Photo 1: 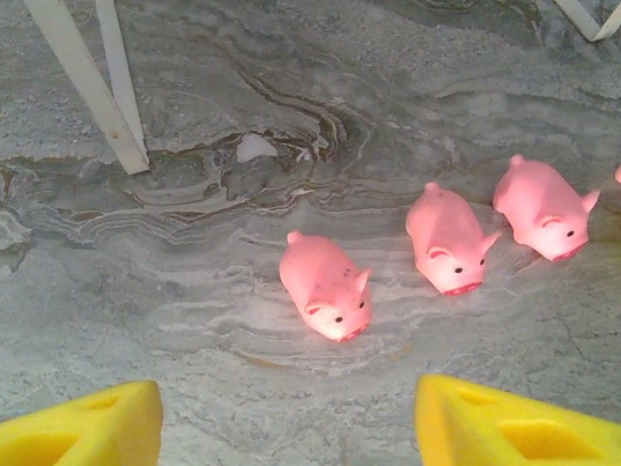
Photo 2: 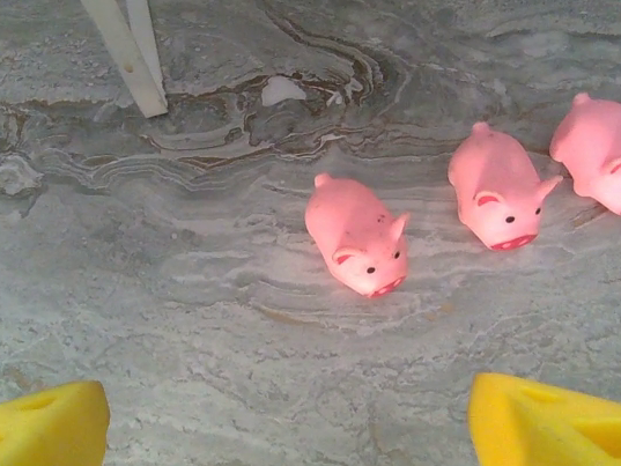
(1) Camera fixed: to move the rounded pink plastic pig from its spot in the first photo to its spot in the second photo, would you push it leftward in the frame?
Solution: no
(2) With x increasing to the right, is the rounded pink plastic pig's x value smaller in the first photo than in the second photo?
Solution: yes
